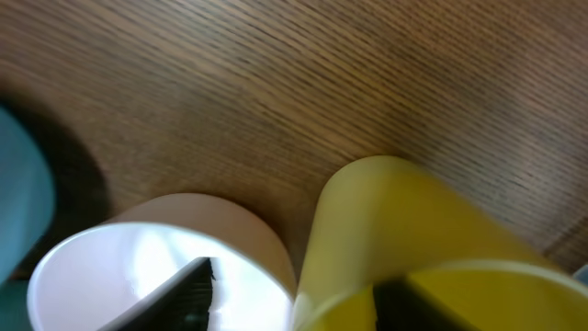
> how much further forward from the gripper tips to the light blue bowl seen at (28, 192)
0.044m more.
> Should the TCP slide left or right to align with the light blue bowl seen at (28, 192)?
The light blue bowl seen at (28, 192)? left.
